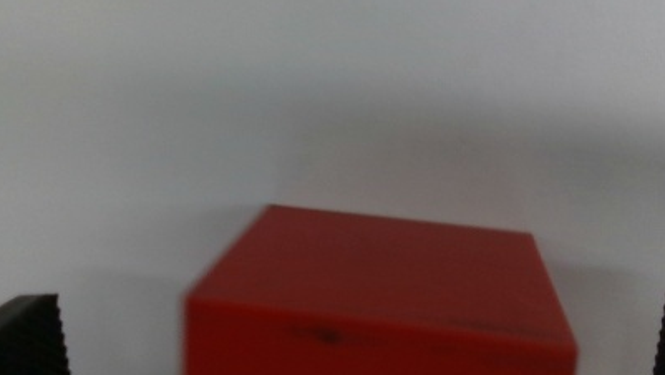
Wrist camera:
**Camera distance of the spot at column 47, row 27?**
It's about 148mm away.

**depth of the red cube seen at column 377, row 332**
Around 111mm.

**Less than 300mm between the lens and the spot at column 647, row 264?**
Yes.

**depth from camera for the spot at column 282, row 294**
Around 117mm.

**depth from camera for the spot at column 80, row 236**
Estimated at 157mm.

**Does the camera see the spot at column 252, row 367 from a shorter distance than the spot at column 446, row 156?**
Yes.

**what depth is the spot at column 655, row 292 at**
The depth is 145mm.

